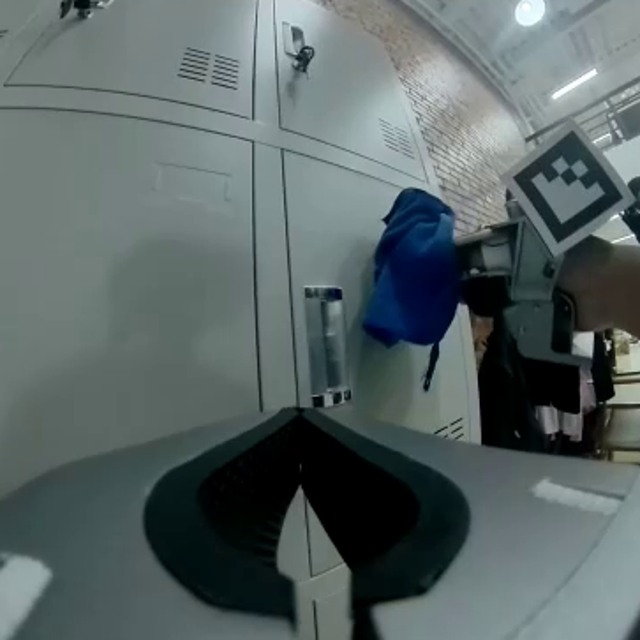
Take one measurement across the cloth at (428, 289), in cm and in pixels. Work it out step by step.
Real size ≈ 7.5 cm
Opposite edges: (374, 276), (460, 298)
Apparent size = √((460 − 374)² + (298 − 276)²) = 89 px
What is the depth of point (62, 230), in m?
0.151
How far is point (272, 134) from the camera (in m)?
0.263
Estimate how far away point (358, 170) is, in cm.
31.5
